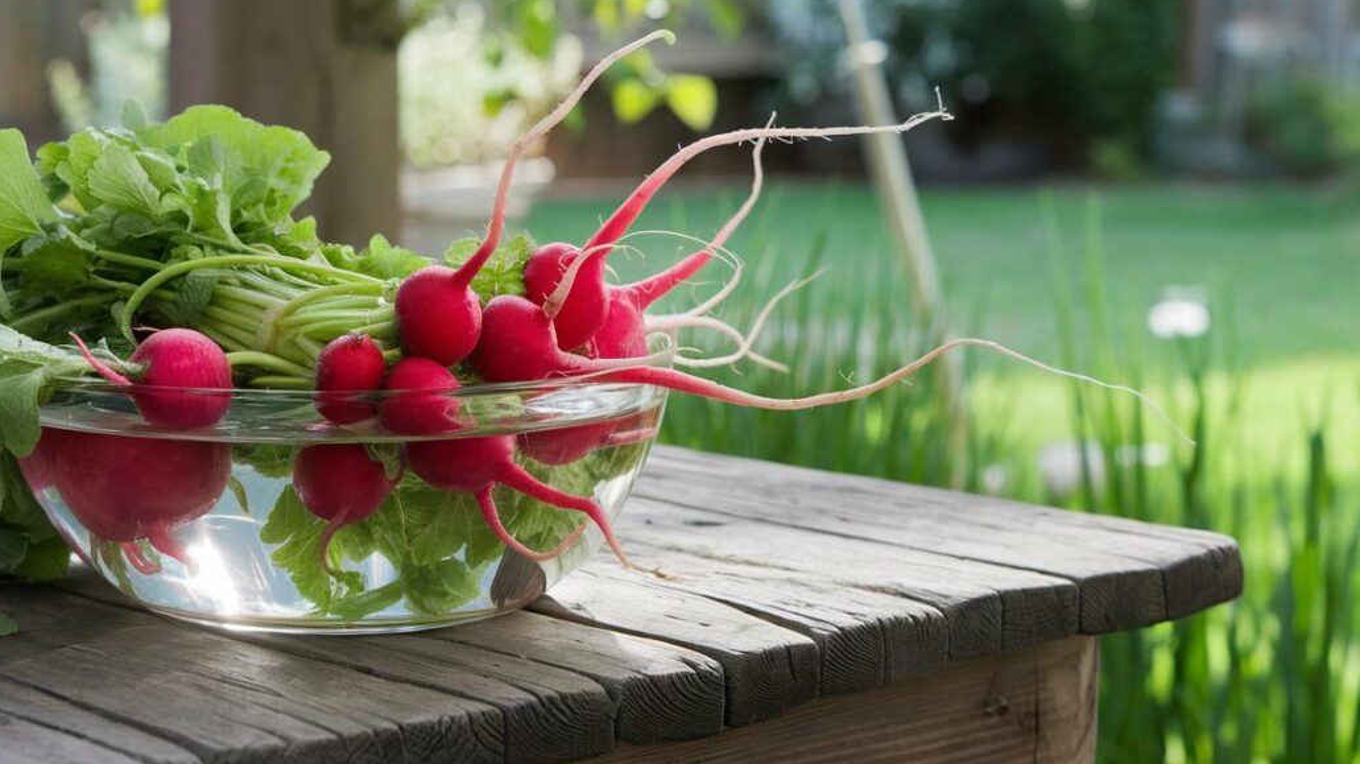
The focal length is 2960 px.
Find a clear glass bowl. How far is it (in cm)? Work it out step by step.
Pixel: (271, 542)
Opposite edges: (48, 513), (627, 495)
Span in the image = sqrt((627 - 48)^2 + (513 - 495)^2) = 579 px
Actual span ≈ 18.5 cm
Depth = focal length * actual span / span in the image = 2960 * 18.5 / 579 = 94.6 cm
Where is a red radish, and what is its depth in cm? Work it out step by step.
Pixel: (540, 360)
Opposite edges: (476, 347), (1154, 404)
Span in the image = sqrt((1154 - 476)^2 + (404 - 347)^2) = 680 px
Actual span ≈ 21.7 cm
Depth = focal length * actual span / span in the image = 2960 * 21.7 / 680 = 94.5 cm
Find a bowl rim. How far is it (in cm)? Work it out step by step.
Pixel: (371, 396)
Opposite edges: (53, 392), (665, 387)
Span in the image = sqrt((665 - 53)^2 + (392 - 387)^2) = 612 px
Actual span ≈ 19.4 cm
Depth = focal length * actual span / span in the image = 2960 * 19.4 / 612 = 93.8 cm
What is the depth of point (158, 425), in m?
0.923
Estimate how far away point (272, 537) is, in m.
0.930
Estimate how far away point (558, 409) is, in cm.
93.9
